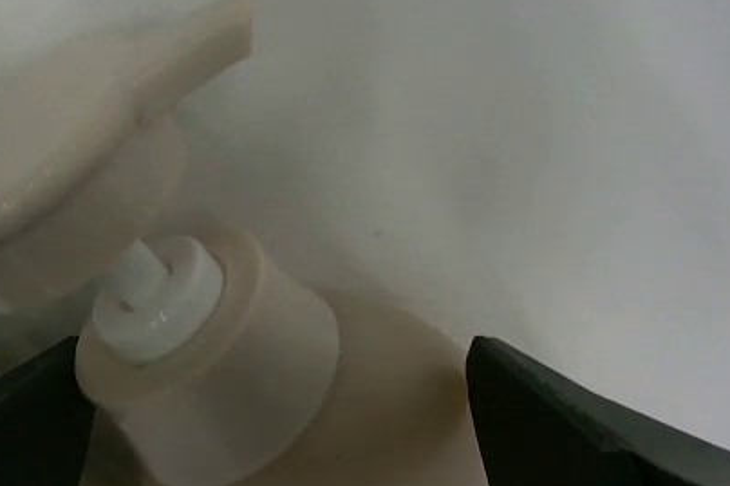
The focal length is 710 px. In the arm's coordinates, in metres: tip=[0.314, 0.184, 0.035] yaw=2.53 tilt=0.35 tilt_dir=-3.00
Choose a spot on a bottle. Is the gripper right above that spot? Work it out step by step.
Bottle: at (291, 416)
Going straight down, the gripper lands at: (276, 349)
Offset right in the image ≈ -0.003 m
Offset up in the image ≈ 0.008 m (as if seen from straight overhead; perspective puts the point's pixel below the landing spot)
Image right, in the arm's axes = (cos(yaw), sin(yaw)) = (cos(2.53), sin(2.53)) = (-0.819, 0.574)
Image up, in the arm's axes = (-sin(yaw), cos(yaw)) = (-0.574, -0.819)
Move = offset right · image right + offset up · image up = -0.003 · (-0.819, 0.574) + 0.008 · (-0.574, -0.819) = (-0.002, -0.008) m
New position = tip + move = (0.314, 0.184) + (-0.002, -0.008) = (0.312, 0.176) m
Length of the move = √((-0.002)² + (-0.008)²) = 0.008 m
Lined up (within 0.02 m)? 0.008 < 0.02, so yes
